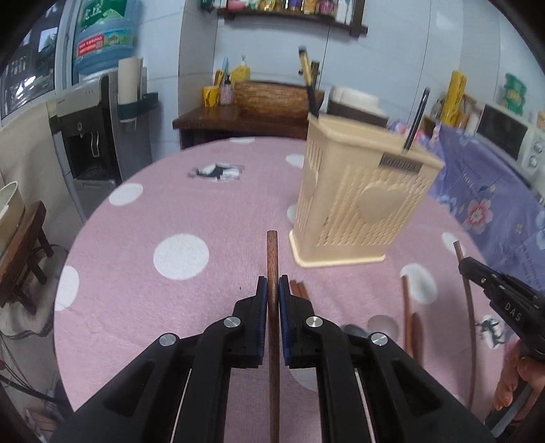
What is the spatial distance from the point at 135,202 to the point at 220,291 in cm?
22.5

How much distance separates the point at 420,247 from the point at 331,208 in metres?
0.230

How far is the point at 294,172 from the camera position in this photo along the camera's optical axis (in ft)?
1.370

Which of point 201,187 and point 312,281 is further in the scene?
point 201,187

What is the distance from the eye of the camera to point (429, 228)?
34.0 centimetres

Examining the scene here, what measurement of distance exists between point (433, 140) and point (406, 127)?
346 millimetres

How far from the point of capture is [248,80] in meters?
0.827

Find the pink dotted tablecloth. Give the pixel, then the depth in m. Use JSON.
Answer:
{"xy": [153, 211], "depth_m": 0.283}

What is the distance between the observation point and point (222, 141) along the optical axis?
0.507 m

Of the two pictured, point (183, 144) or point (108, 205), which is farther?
point (183, 144)

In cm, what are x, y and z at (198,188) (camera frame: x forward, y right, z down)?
(33.8, -12.8, -6.8)

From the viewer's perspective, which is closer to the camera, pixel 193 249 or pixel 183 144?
pixel 193 249

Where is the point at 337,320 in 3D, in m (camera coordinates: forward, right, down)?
(0.195, 0.067, 0.095)

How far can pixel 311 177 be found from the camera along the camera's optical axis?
0.619ft

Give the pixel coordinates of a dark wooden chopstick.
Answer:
[271, 259]

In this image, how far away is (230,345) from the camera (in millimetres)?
66

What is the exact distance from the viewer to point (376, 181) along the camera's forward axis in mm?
168

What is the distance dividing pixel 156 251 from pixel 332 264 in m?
0.220

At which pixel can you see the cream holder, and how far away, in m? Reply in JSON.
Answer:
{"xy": [358, 204], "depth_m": 0.185}

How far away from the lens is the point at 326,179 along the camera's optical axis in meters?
0.164
